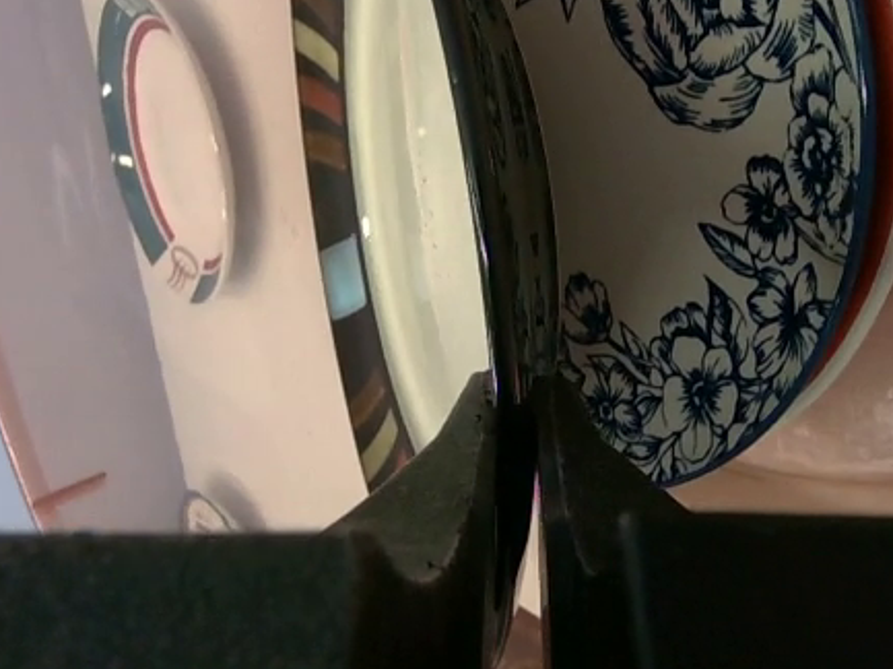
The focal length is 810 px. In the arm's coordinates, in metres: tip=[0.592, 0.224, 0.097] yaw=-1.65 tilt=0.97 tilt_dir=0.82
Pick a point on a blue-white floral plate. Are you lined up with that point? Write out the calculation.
Blue-white floral plate: at (689, 308)
Where the gripper would land, going straight down: (725, 305)
Gap right in the picture ≈ -0.009 m
Gap up in the picture ≈ -0.003 m
Picture right, in the arm's axes = (cos(yaw), sin(yaw)) = (cos(-1.65), sin(-1.65)) = (-0.079, -0.997)
Picture up, in the arm's axes = (-sin(yaw), cos(yaw)) = (0.997, -0.079)
Move = gap right · picture right + gap up · picture up = -0.009 · (-0.079, -0.997) + (-0.003) · (0.997, -0.079) = (-0.002, 0.009) m
Goal = tip + move = (0.592, 0.224) + (-0.002, 0.009) = (0.590, 0.233) m
Length of the move = √((-0.002)² + 0.009²) = 0.009 m
Lined up (within 0.02 m)? 0.009 < 0.02, so yes
